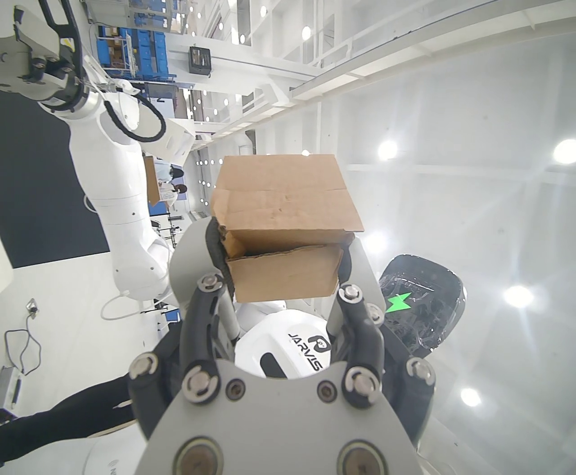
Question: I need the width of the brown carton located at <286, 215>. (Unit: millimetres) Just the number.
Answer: 72

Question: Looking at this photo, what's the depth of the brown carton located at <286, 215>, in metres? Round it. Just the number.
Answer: 0.11

